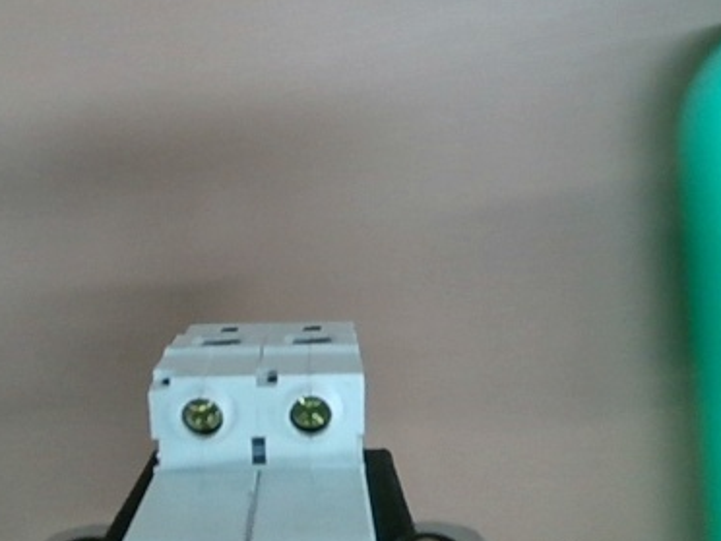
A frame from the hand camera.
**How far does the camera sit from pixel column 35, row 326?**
10.0 in.

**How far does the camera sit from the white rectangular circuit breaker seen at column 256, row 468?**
5.0 in.

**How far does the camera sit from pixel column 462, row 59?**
9.5 in.

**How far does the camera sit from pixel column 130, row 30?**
9.1 in.

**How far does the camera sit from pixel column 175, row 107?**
9.4 in.

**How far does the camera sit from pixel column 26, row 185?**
9.5 in.

